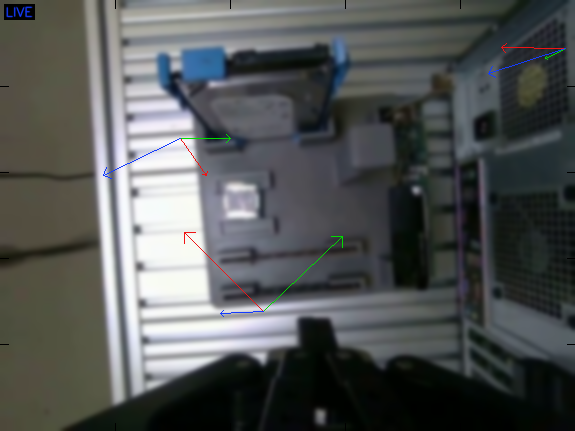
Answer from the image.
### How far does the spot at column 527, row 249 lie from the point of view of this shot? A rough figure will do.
~262 mm.

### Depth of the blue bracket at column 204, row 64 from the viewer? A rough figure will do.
~214 mm.

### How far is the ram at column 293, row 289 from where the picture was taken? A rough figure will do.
~370 mm.

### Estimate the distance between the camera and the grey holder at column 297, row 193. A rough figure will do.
~367 mm.

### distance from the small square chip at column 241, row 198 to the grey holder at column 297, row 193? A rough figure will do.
~57 mm.

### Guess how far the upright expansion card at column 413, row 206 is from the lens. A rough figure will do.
~297 mm.

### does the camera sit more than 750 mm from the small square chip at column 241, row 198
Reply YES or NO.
NO.

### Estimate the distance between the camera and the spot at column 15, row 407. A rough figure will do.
~1207 mm.

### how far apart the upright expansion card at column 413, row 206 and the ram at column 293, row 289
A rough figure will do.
~149 mm.

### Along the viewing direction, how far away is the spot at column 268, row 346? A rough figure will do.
~380 mm.

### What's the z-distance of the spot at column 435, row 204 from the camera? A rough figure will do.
~376 mm.

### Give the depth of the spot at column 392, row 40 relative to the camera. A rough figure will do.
~371 mm.

